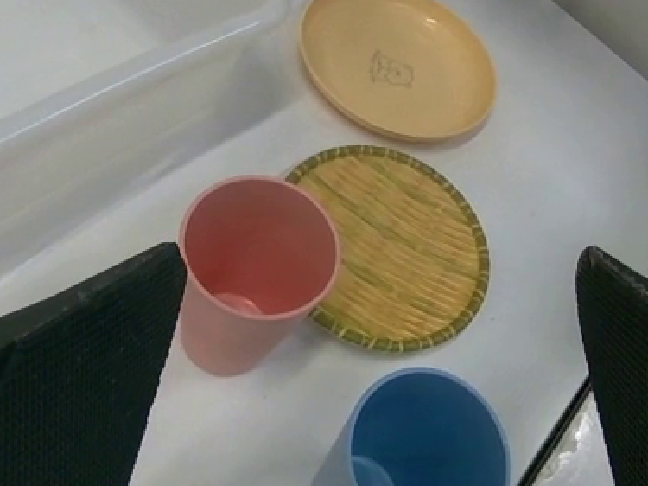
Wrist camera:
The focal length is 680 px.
Panning a tight window horizontally from the blue cup located at (412, 481) toward the pink cup located at (258, 239): is that a pan to the right or left?
Answer:
left
Tapping the blue cup located at (412, 481) on its right side as the camera sees it: will that move the blue cup located at (412, 481) away from the pink cup located at (258, 239)?
Answer:
no
